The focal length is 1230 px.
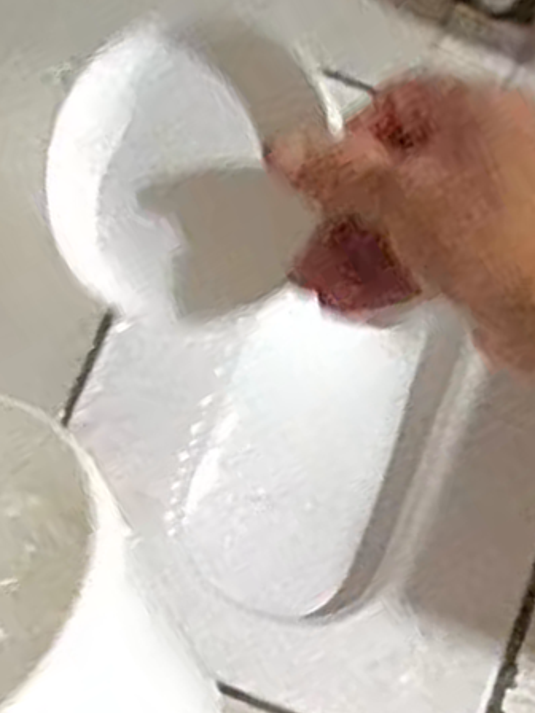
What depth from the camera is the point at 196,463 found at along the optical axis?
107.1cm

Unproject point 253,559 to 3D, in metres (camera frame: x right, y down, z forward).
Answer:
(-0.012, 0.176, 1.062)

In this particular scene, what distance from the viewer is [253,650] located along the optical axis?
1.04 metres

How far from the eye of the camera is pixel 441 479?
3.531ft

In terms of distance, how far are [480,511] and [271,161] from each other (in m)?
0.70

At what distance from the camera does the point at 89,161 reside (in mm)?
463

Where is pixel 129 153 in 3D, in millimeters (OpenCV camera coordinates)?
(-52, -77, 463)

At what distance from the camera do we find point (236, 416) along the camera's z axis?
1.08 m

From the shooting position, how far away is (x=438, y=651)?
40.94 inches

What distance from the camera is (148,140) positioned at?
464mm

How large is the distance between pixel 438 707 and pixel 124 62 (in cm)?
71.8

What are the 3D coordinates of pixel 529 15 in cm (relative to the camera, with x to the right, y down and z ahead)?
(23.7, -30.9, 111.8)

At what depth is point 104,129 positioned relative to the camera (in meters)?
0.46

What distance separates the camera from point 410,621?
1049 mm
